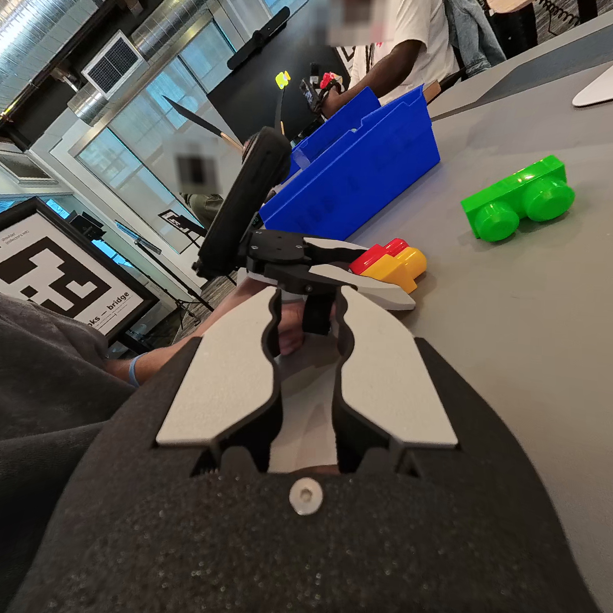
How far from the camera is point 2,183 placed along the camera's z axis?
311.1cm

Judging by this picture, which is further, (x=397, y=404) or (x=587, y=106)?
(x=587, y=106)

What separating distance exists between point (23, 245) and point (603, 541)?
32.74 inches

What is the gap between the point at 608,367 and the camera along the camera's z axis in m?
0.120

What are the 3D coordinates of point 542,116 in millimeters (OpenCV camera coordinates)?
(276, -222, 314)

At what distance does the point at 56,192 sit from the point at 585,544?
5378mm

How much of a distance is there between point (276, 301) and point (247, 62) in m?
4.290

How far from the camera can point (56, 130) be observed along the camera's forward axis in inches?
146.50

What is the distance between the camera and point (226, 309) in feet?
0.811

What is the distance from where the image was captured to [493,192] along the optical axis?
215 millimetres

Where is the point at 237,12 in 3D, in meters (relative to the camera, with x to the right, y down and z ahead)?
(-0.940, -4.045, 3.765)

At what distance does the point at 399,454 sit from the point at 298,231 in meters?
0.372

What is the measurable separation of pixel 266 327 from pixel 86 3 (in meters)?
3.900

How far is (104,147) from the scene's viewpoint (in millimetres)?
4245

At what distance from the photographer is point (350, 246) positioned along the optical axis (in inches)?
11.15

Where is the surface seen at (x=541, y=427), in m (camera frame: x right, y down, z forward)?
(0.107, 0.055, 0.121)

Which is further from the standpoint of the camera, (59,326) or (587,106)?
(59,326)

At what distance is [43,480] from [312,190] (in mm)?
389

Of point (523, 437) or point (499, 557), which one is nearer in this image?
point (499, 557)

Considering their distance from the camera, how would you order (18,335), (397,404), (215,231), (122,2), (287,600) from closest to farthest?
1. (287,600)
2. (397,404)
3. (215,231)
4. (18,335)
5. (122,2)

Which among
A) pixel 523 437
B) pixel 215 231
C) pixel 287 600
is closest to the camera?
pixel 287 600

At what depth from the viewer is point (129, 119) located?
418.5cm

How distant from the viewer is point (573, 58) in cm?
37.1
